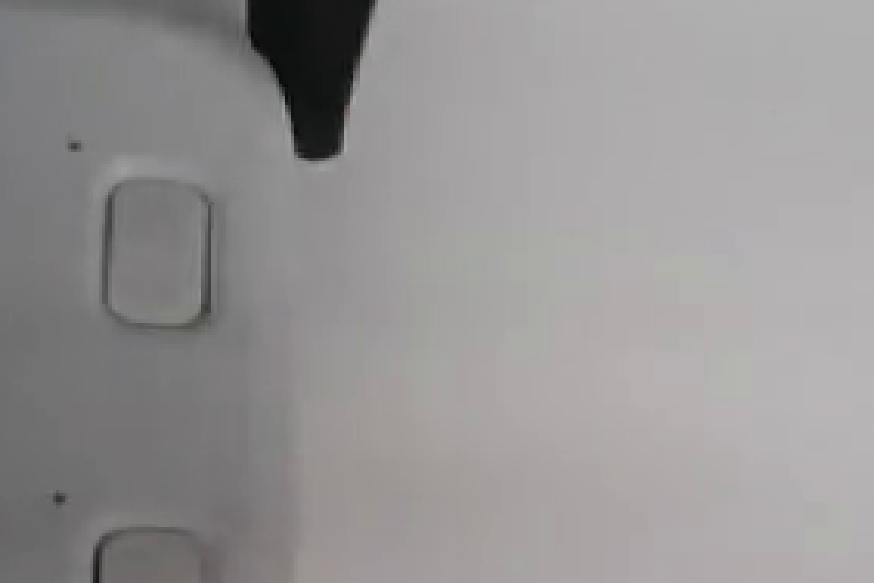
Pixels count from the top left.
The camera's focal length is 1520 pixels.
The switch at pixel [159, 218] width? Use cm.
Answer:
1.1
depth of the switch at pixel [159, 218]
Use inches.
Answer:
7.0
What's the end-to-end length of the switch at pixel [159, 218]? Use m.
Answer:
0.018
